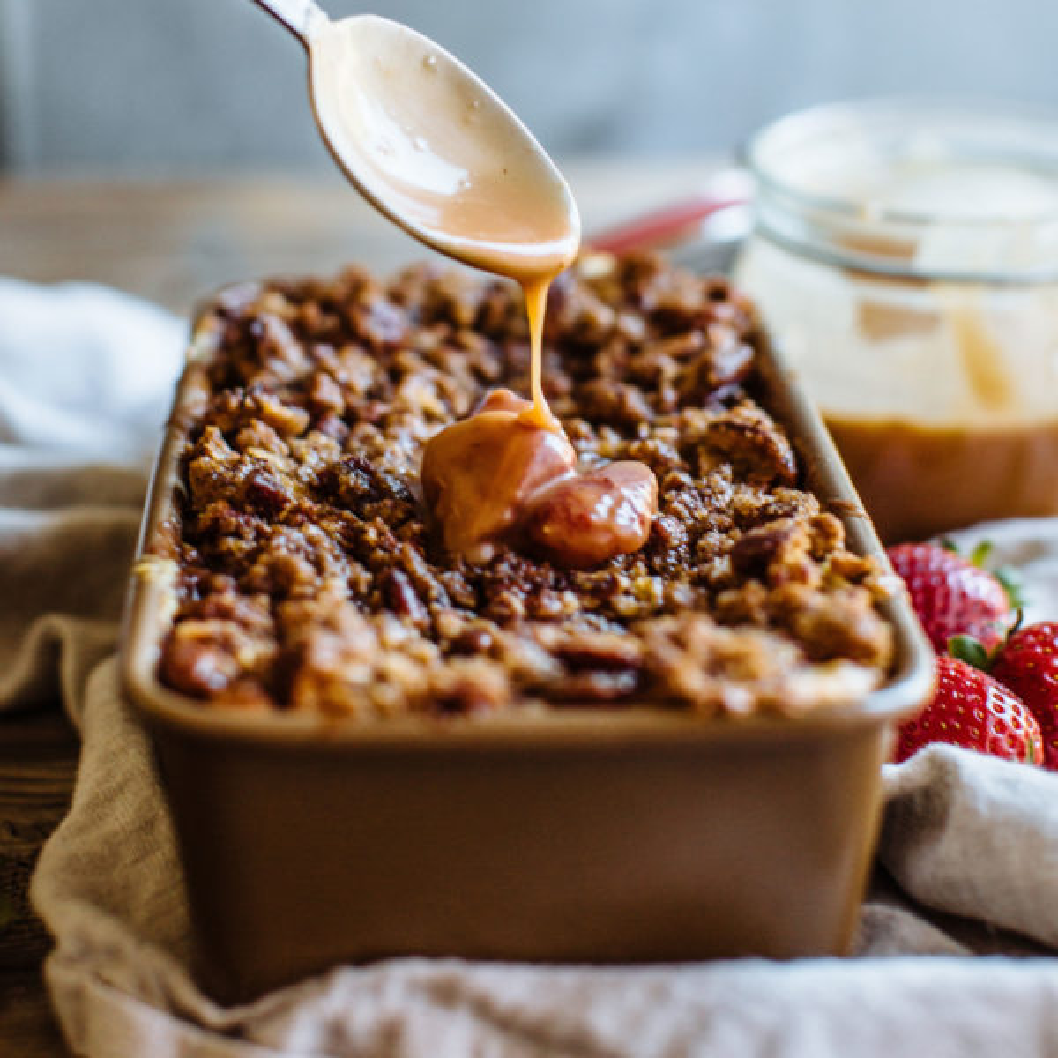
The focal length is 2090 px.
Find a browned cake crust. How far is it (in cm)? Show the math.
Pixel: (510, 621)
Edges: (182, 473), (875, 568)
Apparent span = √((875 − 182)² + (568 − 473)²) = 699 px
Real span ≈ 12.0 cm
Distance from the camera = focal length × real span ÷ apparent span = 2090 × 12.0 ÷ 699 = 35.9 cm
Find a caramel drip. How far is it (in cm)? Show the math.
Pixel: (536, 353)
Edges: (536, 275), (542, 429)
Apparent span = √((542 − 536)² + (429 − 275)²) = 154 px
Real span ≈ 2.8 cm
Distance from the camera = focal length × real span ÷ apparent span = 2090 × 2.8 ÷ 154 = 38.0 cm
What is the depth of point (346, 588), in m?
0.34
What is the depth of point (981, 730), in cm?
36.8
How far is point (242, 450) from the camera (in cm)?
38.1
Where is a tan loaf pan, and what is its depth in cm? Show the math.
Pixel: (517, 803)
Edges: (171, 803), (877, 803)
Apparent span = 877 − 171 = 706 px
Real span ≈ 10.6 cm
Distance from the camera = focal length × real span ÷ apparent span = 2090 × 10.6 ÷ 706 = 31.4 cm
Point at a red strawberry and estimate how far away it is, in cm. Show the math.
Pixel: (972, 716)
Edges: (905, 722), (1039, 729)
Apparent span = √((1039 − 905)² + (729 − 722)²) = 134 px
Real span ≈ 2.4 cm
Distance from the camera = focal length × real span ÷ apparent span = 2090 × 2.4 ÷ 134 = 37.4 cm
